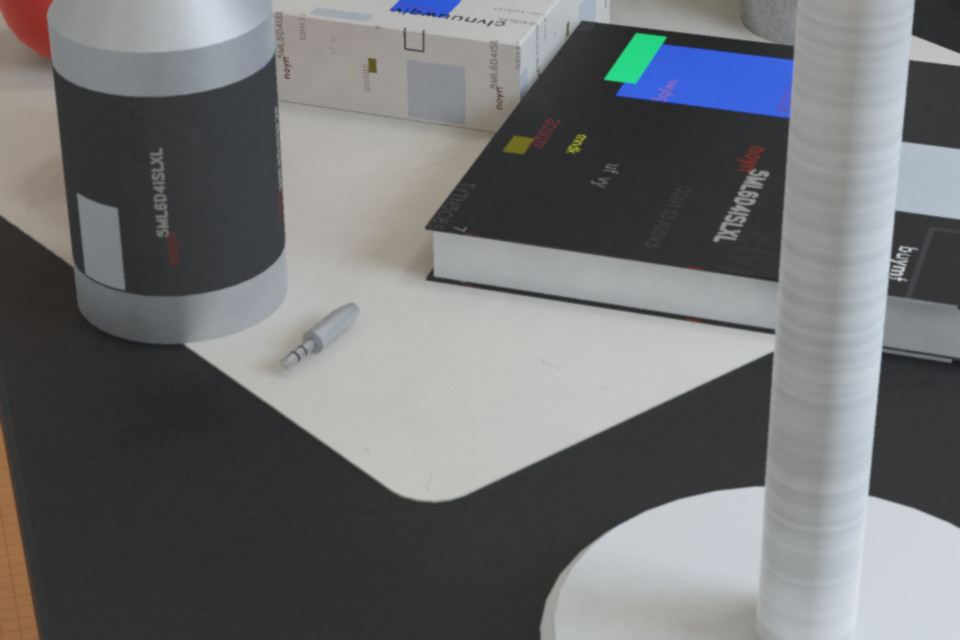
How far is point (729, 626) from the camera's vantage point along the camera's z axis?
0.499m

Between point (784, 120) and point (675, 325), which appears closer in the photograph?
point (675, 325)

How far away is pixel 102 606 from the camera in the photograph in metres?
0.530

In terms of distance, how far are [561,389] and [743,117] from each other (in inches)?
5.81

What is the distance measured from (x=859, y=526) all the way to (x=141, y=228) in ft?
0.750

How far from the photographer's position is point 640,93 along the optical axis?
73.3cm

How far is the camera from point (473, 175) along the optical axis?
683mm

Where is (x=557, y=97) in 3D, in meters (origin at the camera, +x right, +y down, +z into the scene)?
(0.025, -0.071, 0.731)

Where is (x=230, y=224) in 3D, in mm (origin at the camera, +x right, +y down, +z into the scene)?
(-68, -26, 620)

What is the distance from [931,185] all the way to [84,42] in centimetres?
25.1

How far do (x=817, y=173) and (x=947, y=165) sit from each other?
26.4 centimetres

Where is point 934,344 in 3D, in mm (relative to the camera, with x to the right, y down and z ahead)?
(123, 7, 622)

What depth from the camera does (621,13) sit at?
838 millimetres

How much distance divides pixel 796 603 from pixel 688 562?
0.136ft

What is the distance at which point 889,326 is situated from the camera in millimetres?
624

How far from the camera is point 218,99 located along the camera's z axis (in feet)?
1.973

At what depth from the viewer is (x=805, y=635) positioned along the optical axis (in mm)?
486

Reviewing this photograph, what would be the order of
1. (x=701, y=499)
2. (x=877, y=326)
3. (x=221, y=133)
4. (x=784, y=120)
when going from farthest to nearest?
(x=784, y=120) > (x=221, y=133) > (x=701, y=499) > (x=877, y=326)

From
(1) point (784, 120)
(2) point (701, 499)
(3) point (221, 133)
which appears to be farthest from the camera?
(1) point (784, 120)

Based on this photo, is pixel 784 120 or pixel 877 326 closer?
pixel 877 326

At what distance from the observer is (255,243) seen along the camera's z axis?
2.066 feet

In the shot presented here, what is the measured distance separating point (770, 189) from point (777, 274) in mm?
52

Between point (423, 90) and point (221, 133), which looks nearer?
point (221, 133)
